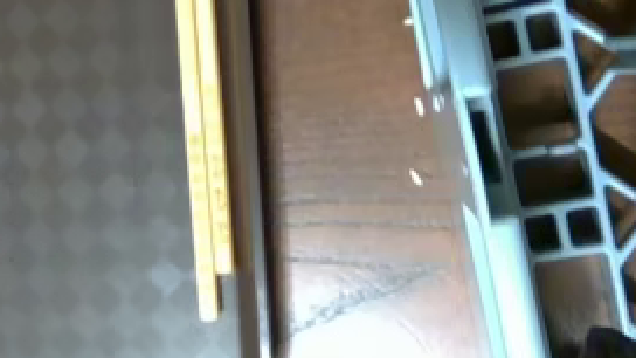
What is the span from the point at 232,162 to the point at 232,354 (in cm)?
7.5

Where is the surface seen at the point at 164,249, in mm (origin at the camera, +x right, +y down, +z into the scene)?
(-61, 27, 298)

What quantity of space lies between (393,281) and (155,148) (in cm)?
10.4

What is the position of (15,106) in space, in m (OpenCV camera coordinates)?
(-0.123, -0.029, 0.298)

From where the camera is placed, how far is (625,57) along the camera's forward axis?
0.238 m

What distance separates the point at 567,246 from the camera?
263 millimetres

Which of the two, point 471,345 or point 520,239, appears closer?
point 520,239

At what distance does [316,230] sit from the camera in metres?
0.293

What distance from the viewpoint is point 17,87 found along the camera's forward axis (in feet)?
0.975

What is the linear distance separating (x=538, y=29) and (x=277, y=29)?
9.3cm

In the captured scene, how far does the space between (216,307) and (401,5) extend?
13.4 centimetres

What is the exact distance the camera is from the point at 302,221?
29.3 cm

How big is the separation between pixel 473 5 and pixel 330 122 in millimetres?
114

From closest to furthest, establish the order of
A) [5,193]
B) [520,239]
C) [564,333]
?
[520,239], [564,333], [5,193]

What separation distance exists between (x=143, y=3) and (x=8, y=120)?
75mm

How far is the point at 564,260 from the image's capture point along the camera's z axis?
276mm

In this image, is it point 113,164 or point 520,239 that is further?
point 113,164

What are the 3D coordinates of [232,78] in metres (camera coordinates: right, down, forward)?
(-0.033, -0.038, 0.285)

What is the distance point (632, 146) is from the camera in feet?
0.888

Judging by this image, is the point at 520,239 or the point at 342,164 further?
the point at 342,164

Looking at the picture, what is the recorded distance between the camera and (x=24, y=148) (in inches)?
11.82

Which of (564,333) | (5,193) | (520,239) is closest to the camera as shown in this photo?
(520,239)

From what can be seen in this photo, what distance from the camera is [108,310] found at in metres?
0.304
